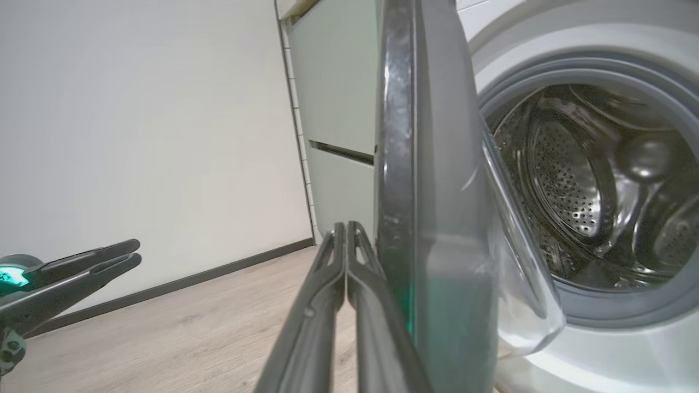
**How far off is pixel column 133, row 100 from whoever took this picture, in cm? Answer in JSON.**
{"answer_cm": 89.3}

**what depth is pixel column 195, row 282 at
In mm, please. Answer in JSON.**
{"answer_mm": 1088}

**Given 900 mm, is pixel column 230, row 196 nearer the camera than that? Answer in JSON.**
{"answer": false}

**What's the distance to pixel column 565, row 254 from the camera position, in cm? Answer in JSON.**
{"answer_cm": 31.2}

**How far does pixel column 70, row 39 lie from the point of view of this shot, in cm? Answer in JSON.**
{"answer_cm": 77.4}

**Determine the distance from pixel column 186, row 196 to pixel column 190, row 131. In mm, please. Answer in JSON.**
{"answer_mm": 252}

